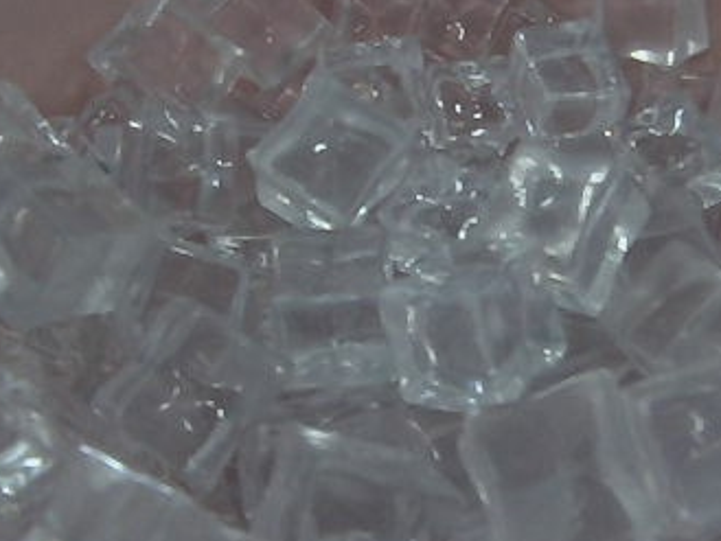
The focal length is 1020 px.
**Question:** How far does the camera sit from the spot at column 573, row 250?
**Answer:** It's roughly 177 mm from the lens.

**Question:** Tell me how far into the scene the spot at column 432, row 244 sits, measured from the camera.
**Answer:** It's roughly 185 mm from the lens.

**Question:** The spot at column 555, row 450 — depth?
**Answer:** I'd say 145 mm.

**Question:** What distance separates the spot at column 336, row 318 from the camera?
**Answer:** Estimated at 180 mm.

**Question:** I want to know how far the spot at column 542, row 106 is from the camera.
**Answer:** I'd say 205 mm.

**Question:** Which one is more distant from the lens: the spot at column 106, row 93 or the spot at column 658, row 263?
**Answer:** The spot at column 106, row 93 sits farther back.

